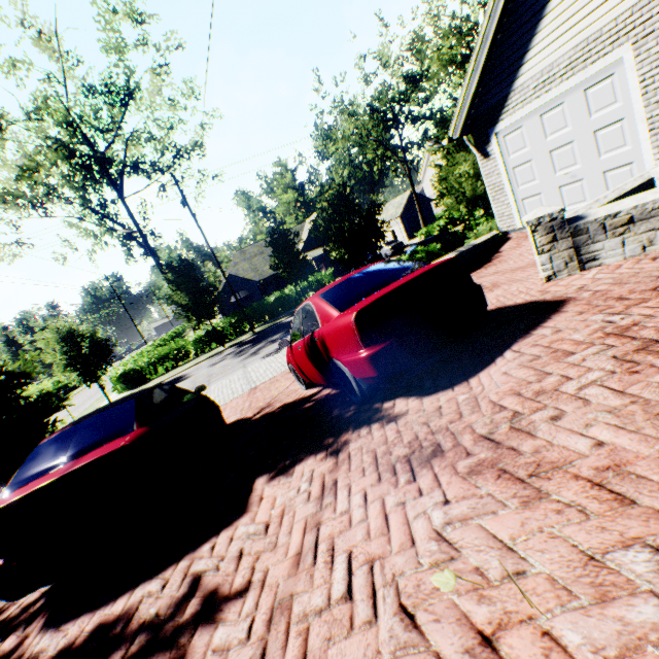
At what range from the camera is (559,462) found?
74.7 inches

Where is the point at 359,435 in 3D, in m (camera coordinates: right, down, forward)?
(0.32, 1.10, 3.42)

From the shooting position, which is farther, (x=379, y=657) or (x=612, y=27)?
(x=612, y=27)

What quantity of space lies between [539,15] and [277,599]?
11338 millimetres

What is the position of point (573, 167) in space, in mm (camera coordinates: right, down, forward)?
(6068, -4041, 8211)

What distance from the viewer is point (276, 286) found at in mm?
37719

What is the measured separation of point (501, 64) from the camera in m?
8.48

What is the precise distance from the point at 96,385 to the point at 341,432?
50.2 meters

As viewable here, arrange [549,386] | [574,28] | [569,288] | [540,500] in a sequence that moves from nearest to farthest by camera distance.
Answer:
[540,500]
[549,386]
[569,288]
[574,28]

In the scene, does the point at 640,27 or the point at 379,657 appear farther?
the point at 640,27

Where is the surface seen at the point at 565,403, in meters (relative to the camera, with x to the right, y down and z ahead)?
(1.65, 0.51, 2.30)

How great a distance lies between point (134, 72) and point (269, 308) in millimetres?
17724

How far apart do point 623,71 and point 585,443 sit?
8726 millimetres

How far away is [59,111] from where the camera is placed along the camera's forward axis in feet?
67.9

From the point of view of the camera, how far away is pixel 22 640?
300 centimetres

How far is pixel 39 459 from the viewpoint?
3.78m

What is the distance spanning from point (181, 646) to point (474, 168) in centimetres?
2039

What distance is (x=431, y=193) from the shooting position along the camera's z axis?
59.0 meters

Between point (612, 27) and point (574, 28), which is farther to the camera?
point (574, 28)

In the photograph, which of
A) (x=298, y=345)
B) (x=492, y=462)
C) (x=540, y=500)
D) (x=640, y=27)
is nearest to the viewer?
(x=540, y=500)

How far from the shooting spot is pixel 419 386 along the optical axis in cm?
378

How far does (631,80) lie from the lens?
6566 millimetres

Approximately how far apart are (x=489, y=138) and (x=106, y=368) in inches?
929
